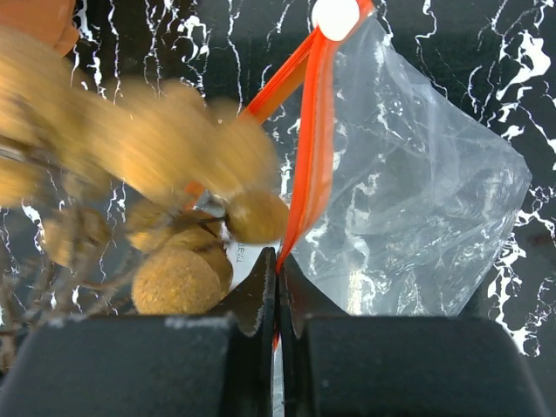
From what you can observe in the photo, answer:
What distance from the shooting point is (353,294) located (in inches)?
13.44

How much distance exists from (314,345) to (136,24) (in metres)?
0.417

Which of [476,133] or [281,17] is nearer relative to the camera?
[476,133]

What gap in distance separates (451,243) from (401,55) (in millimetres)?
181

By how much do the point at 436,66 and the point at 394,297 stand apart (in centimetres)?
21.9

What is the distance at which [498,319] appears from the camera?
0.317m

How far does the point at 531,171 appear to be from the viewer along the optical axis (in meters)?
0.298

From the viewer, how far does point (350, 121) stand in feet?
1.066

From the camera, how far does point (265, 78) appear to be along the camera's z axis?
0.338 metres

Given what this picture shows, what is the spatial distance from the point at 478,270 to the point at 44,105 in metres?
0.348

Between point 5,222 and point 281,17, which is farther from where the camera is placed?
point 5,222

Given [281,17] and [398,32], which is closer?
[398,32]

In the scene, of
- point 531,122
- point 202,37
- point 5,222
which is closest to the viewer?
point 531,122

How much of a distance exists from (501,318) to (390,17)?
299 millimetres

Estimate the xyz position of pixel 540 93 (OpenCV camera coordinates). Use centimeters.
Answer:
(22.7, -9.9, 29.1)

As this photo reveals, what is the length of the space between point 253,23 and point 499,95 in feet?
0.779

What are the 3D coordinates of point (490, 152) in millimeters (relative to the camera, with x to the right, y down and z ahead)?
(191, -51, 303)

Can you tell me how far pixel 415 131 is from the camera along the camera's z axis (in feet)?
1.029

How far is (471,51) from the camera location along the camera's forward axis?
298 mm

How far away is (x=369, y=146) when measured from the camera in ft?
1.064

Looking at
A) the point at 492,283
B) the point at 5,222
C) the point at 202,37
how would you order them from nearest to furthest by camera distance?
the point at 492,283, the point at 202,37, the point at 5,222

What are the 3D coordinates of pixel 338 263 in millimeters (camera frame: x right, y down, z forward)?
(61, 56, 343)

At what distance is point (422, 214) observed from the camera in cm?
32.0
